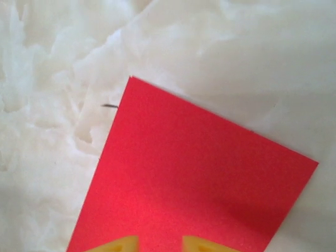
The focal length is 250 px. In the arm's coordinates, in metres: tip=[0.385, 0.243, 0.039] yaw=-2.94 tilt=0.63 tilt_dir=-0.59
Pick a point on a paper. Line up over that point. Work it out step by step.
Paper: pixel (191, 176)
Going straight down, the gripper lands at: (189, 224)
Offset right in the picture ≈ 0.002 m
Offset up in the picture ≈ 0.024 m
Picture right, in the arm's axes = (cos(yaw), sin(yaw)) = (cos(-2.94), sin(-2.94)) = (-0.980, -0.200)
Picture up, in the arm's axes = (-sin(yaw), cos(yaw)) = (0.200, -0.980)
Move = offset right × picture right + offset up × picture up = 0.002 × (-0.980, -0.200) + 0.024 × (0.200, -0.980) = (0.003, -0.024) m
Target = tip + move = (0.385, 0.243) + (0.003, -0.024) = (0.388, 0.219) m
Distance to move = √(0.003² + (-0.024)²) = 0.024 m
Lined up before the move (within 0.02 m)? 0.024 ≥ 0.02, so no
